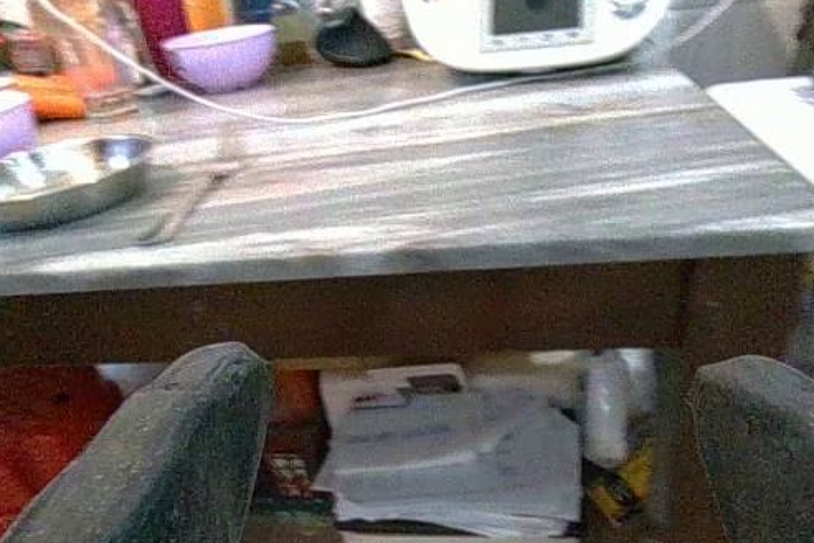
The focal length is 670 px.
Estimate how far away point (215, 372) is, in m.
0.085
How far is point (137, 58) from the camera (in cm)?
90.0
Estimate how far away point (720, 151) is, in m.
0.443
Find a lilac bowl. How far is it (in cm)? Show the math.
Location: (223, 58)
Edges: (175, 68), (274, 51)
Size in the image = sqrt((274 - 175)^2 + (68 - 51)^2) = 100 px
Actual size: about 12.3 cm
Depth = focal length * actual size / size in the image = 670 * 12.3 / 100 = 82.4 cm
